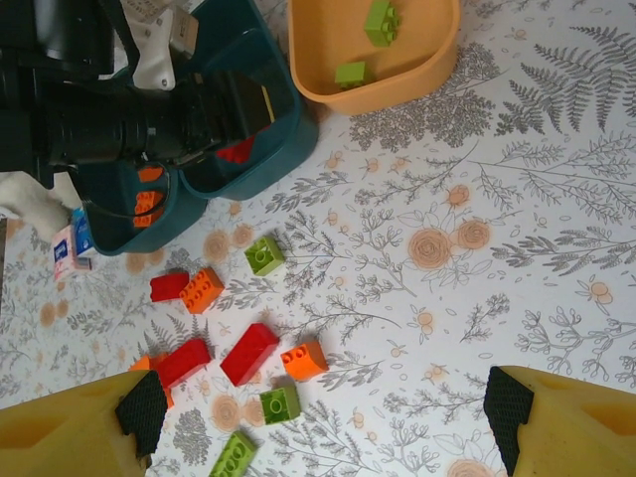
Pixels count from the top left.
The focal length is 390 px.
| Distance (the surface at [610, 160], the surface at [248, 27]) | 43 cm |
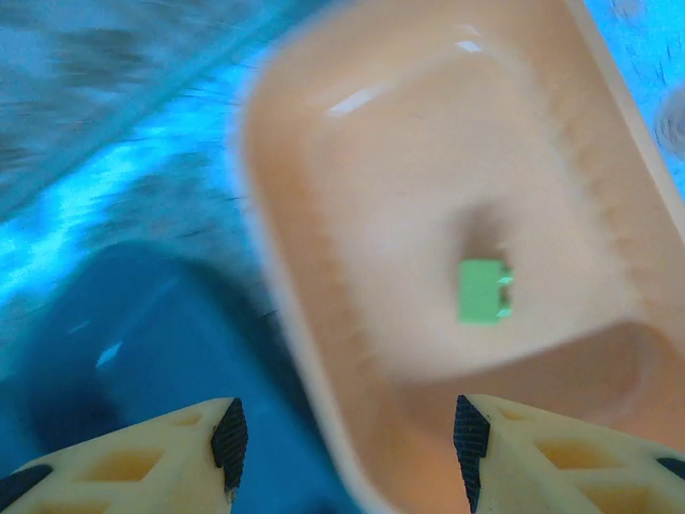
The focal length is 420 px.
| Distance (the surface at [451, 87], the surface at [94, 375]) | 31 cm |
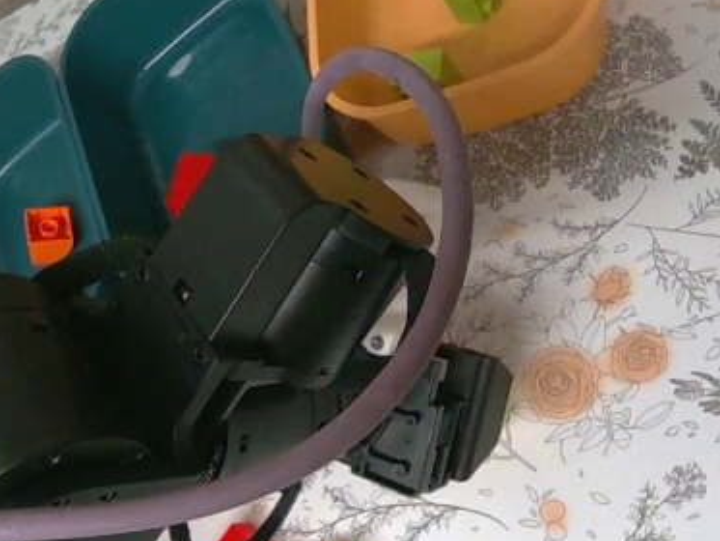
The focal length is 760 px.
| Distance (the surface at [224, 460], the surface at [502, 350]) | 21 cm |
